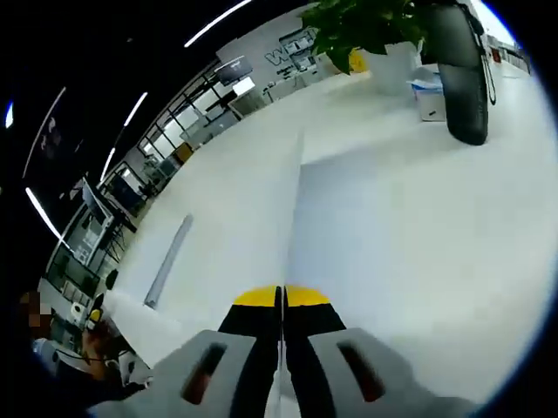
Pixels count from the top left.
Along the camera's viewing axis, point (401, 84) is two hundred eighty-two millimetres out.
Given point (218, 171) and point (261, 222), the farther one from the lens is point (218, 171).
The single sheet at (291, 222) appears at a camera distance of two hundred nineteen millimetres.
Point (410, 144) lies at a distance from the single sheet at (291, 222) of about one hundred ninety-six millimetres.
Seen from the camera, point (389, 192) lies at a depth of one hundred seventy millimetres.
